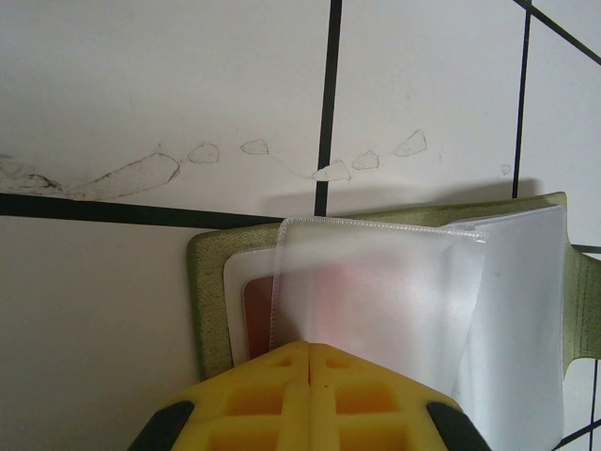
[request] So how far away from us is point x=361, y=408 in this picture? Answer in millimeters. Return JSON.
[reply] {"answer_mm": 74}
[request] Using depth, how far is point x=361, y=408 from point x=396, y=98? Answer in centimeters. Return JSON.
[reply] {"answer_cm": 8.9}
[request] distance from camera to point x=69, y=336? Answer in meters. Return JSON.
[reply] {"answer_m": 0.072}
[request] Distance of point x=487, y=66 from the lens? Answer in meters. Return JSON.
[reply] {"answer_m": 0.141}
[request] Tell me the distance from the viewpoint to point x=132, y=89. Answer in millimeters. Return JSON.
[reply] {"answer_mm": 76}
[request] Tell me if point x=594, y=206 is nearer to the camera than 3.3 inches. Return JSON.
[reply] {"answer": false}
